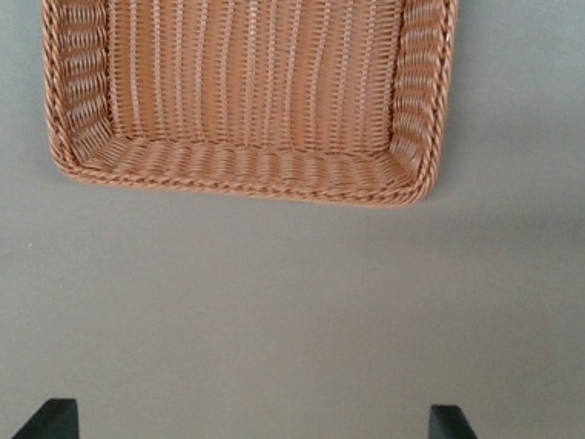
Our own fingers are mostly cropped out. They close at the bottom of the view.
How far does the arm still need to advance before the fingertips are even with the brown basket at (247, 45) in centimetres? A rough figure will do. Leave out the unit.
41
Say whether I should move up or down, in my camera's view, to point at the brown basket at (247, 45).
up
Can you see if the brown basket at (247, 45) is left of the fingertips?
Yes.
